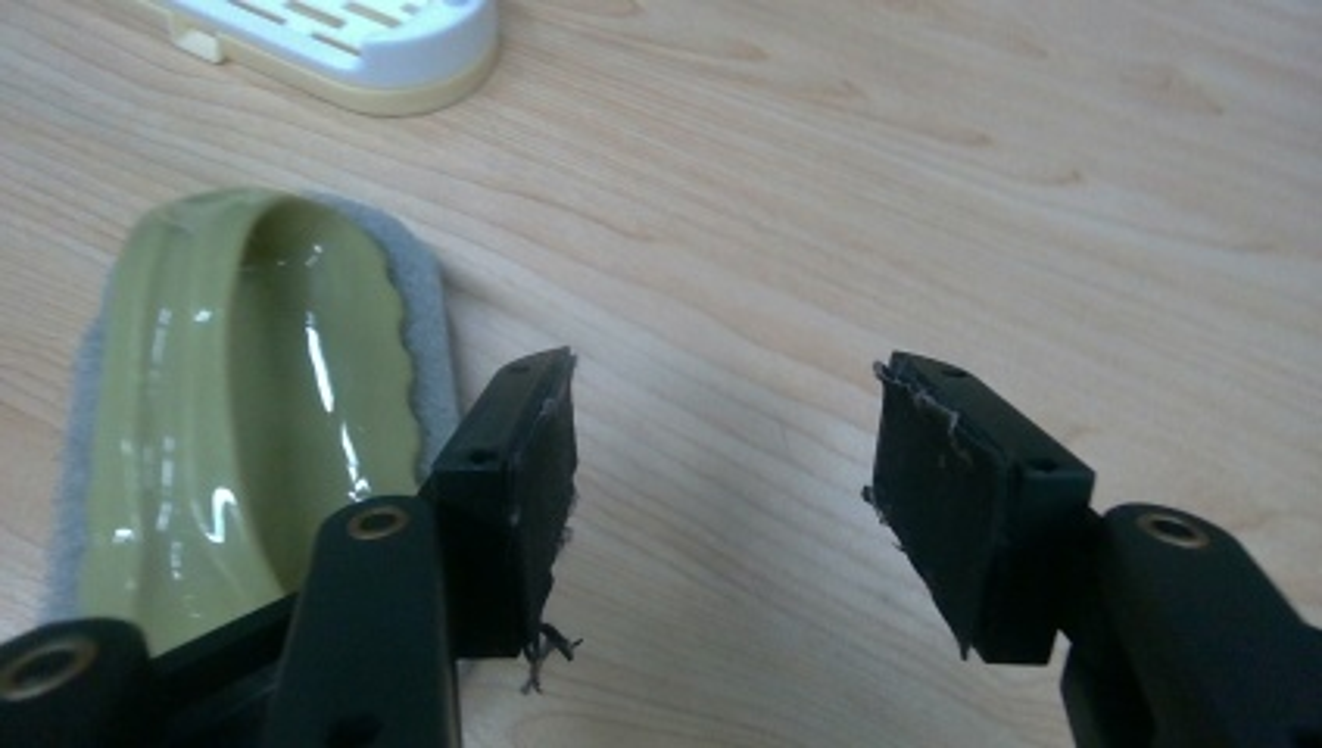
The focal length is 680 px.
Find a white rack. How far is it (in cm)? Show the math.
Location: (357, 38)
Endpoints: (197, 57), (494, 57)
Size in the image = 494 - 197 = 297 px
True size ~ 9.5 cm
Depth = focal length * true size / size in the image = 680 * 9.5 / 297 = 21.8 cm
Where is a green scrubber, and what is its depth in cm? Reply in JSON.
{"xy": [250, 422], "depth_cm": 12.5}
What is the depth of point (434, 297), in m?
0.167
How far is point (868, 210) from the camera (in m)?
0.219
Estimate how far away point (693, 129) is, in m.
0.226
